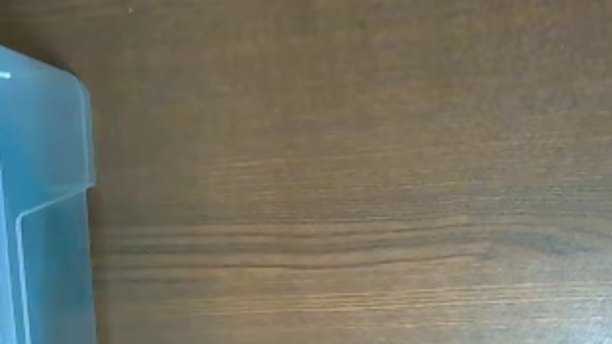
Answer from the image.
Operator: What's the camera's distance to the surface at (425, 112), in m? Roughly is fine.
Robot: approximately 0.39 meters
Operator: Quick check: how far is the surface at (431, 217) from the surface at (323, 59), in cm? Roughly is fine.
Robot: approximately 12 centimeters
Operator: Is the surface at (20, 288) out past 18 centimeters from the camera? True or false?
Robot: true
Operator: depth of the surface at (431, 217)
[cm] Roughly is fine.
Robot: approximately 39 centimeters
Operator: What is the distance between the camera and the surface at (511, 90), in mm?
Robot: approximately 379 millimeters
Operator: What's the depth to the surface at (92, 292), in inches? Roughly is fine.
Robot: approximately 16 inches
